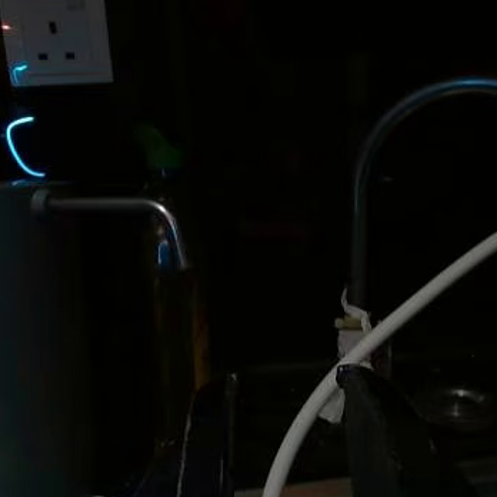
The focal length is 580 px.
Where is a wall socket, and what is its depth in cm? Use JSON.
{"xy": [53, 12], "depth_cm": 46.0}
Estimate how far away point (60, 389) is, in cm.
40.5
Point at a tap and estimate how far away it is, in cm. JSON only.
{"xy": [456, 86], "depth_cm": 42.0}
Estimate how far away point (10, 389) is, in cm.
38.3
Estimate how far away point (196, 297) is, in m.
0.461
